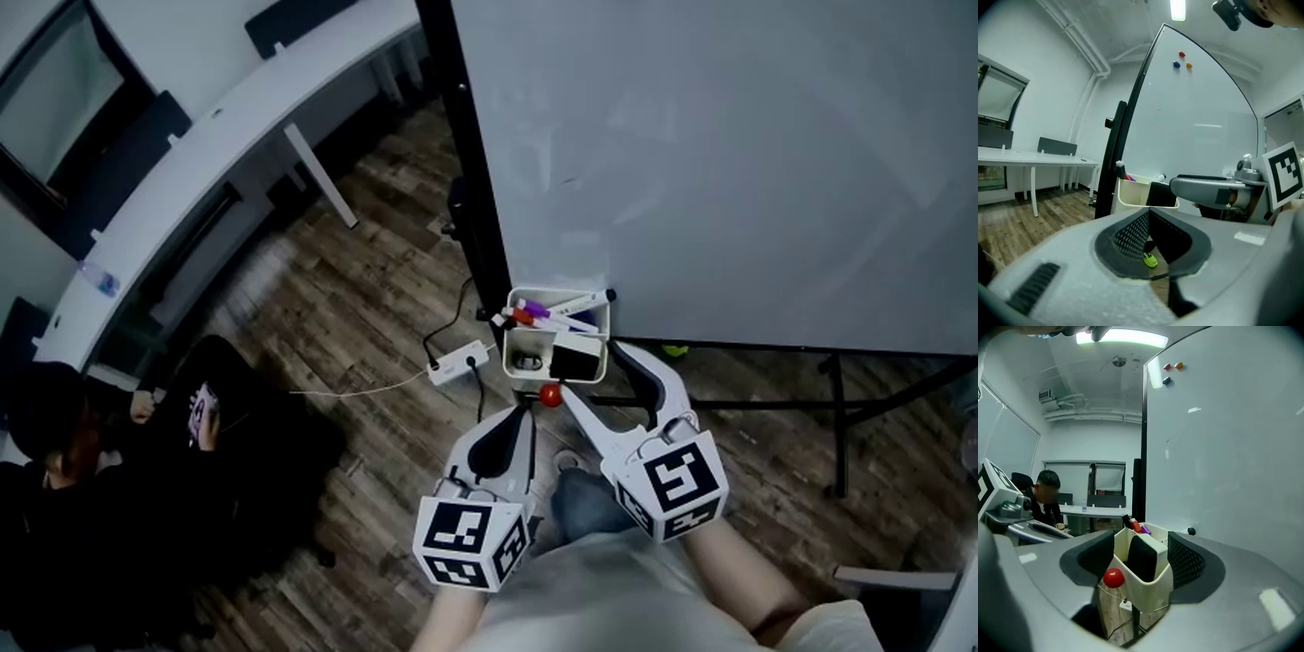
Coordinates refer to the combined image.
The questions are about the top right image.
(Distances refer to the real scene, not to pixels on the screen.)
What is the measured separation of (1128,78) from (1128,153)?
2376 millimetres

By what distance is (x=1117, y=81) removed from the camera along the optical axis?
1.75 metres

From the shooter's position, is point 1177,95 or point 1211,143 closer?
point 1177,95

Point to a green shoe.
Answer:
(1149,259)

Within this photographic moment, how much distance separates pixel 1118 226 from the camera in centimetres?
6.8

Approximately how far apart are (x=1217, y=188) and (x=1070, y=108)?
2.40 metres

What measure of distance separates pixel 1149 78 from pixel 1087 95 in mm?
2349

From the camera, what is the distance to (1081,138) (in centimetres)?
195.0

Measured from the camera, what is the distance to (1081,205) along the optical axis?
1.50 m

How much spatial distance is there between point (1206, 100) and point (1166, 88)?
182 millimetres

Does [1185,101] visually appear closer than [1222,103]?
Yes

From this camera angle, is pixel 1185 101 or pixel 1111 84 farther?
pixel 1111 84

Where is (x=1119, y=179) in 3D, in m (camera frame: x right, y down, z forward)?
(-0.039, 0.031, 0.174)

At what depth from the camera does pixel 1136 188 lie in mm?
190

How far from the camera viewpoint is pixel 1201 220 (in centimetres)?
6.8

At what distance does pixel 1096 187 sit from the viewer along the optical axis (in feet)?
6.45

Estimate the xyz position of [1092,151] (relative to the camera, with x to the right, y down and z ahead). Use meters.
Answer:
(-1.033, -0.248, 1.911)

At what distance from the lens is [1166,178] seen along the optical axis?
26.4cm
